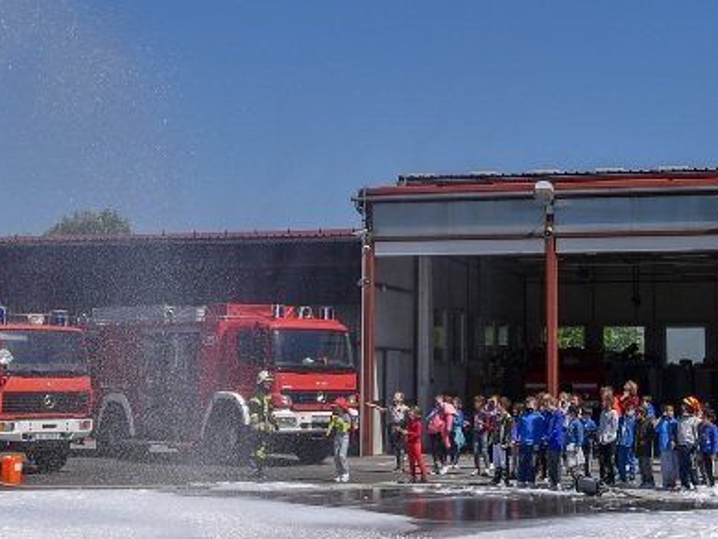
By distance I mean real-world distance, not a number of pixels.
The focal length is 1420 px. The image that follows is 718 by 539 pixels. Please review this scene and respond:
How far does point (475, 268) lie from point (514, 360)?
2901 millimetres

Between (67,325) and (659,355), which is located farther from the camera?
(659,355)

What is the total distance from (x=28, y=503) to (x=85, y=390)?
8.08 metres

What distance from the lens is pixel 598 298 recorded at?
1880 inches

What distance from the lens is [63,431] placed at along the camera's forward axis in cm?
2550

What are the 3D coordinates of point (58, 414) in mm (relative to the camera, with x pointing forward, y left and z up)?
(25542, 5445, -2622)

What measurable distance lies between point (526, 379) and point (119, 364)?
11.5 metres

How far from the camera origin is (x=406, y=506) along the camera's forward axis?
19.2 meters

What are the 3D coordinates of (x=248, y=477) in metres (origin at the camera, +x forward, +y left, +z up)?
(25.49, 2.00, -3.74)

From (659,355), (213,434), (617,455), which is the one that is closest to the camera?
(617,455)

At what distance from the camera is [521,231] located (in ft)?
102

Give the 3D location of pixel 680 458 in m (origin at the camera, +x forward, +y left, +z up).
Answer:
(22.57, -5.08, -2.99)

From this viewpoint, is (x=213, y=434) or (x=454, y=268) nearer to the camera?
(x=213, y=434)

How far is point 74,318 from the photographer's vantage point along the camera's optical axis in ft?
116

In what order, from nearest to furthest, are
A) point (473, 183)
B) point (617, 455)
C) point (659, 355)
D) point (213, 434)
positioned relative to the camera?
point (617, 455) < point (213, 434) < point (473, 183) < point (659, 355)

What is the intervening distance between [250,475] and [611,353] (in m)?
17.5

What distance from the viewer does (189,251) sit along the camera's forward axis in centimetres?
4340

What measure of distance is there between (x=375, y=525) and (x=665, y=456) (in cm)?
789

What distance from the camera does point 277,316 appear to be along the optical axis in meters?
29.3

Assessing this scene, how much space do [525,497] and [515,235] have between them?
10.7 m

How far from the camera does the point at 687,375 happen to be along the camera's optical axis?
4004cm

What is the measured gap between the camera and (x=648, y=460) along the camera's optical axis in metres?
23.3

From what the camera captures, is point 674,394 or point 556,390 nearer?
point 556,390
